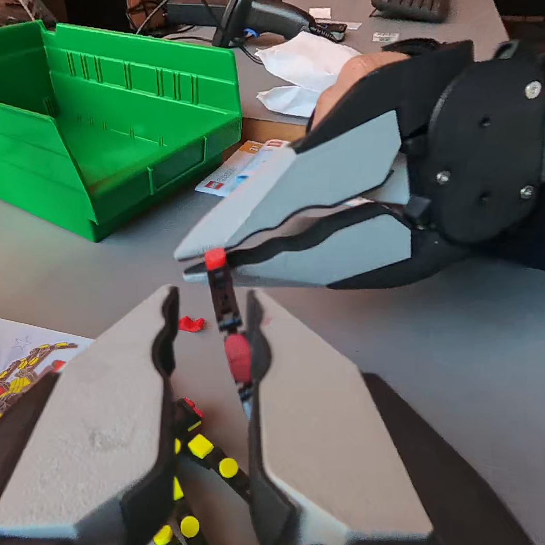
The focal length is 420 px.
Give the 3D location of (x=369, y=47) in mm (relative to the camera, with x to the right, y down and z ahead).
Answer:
(149, -362, 782)

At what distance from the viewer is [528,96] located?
0.186 m

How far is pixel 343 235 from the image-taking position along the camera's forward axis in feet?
0.617

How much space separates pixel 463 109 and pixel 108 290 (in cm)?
23.3

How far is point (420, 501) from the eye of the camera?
67mm

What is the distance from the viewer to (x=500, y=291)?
1.074 feet

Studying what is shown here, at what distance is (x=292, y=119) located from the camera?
1.660ft

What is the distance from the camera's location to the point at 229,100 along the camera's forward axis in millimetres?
434

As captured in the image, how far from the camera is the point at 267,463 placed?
0.229 feet

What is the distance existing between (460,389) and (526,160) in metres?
0.125

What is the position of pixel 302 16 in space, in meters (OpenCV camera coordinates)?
(0.035, -0.371, 0.693)

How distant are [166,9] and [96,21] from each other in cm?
20.4

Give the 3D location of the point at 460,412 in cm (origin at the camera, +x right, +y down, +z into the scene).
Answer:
(10.1, 7.9, 23.7)

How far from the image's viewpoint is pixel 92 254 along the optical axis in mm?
322

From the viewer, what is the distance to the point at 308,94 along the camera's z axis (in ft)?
1.605
